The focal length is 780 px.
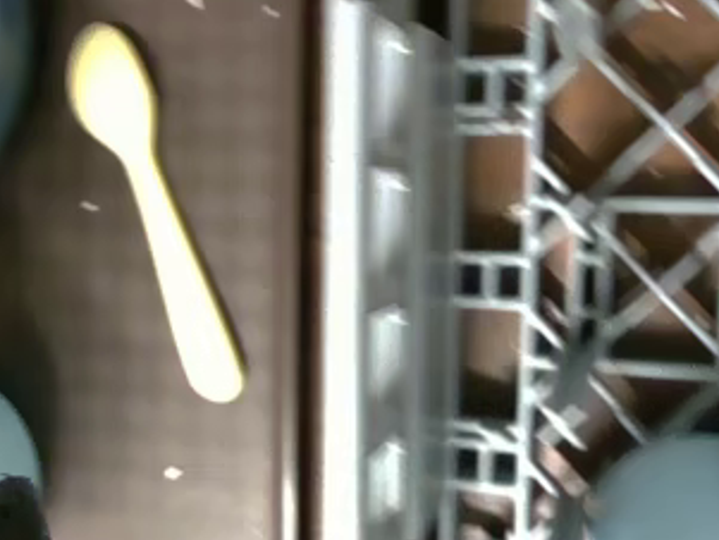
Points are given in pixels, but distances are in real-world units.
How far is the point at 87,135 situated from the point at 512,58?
0.591ft

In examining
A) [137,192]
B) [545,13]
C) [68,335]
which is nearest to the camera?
[545,13]

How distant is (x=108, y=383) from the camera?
0.341 metres

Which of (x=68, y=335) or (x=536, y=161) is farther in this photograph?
(x=68, y=335)

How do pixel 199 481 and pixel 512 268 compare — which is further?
pixel 199 481

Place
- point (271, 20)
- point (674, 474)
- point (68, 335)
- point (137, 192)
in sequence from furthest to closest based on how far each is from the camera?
point (68, 335), point (137, 192), point (271, 20), point (674, 474)

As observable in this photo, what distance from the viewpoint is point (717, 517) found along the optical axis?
20.0 cm

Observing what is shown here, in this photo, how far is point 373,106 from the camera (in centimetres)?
20.0

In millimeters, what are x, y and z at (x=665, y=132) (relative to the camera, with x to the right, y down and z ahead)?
(100, -45, 246)

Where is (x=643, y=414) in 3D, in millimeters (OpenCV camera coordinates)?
(99, 50, 264)

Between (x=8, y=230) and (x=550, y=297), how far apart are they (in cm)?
23.6

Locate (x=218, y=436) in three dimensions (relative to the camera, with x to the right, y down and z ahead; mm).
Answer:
(-58, 69, 326)

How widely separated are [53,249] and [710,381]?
26.9 centimetres

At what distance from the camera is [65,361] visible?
34.7 centimetres

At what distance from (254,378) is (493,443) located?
3.97 inches

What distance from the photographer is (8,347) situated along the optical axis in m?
0.356

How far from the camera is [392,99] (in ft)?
0.700

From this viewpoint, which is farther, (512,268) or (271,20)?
(271,20)

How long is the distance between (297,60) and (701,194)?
15.5 centimetres

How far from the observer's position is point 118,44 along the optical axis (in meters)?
0.317

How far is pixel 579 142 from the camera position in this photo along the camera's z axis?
26.6 cm

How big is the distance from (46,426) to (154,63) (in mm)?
167

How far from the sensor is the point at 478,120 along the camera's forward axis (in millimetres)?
268
